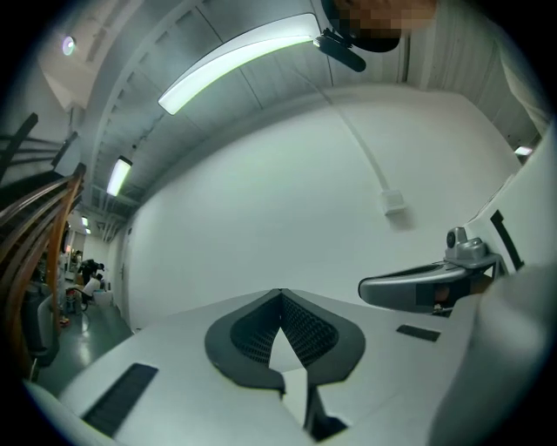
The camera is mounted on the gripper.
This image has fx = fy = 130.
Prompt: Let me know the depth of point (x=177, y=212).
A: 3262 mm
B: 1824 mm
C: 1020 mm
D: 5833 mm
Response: C

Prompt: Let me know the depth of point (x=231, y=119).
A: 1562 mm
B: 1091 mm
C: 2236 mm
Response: B

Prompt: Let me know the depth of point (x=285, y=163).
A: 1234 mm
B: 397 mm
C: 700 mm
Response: C

